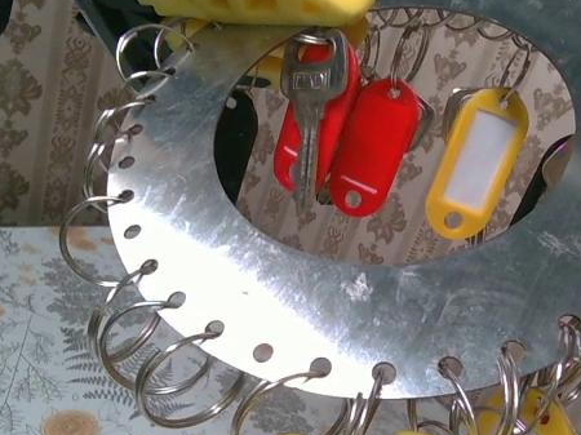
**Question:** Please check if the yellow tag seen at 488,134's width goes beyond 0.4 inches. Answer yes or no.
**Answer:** yes

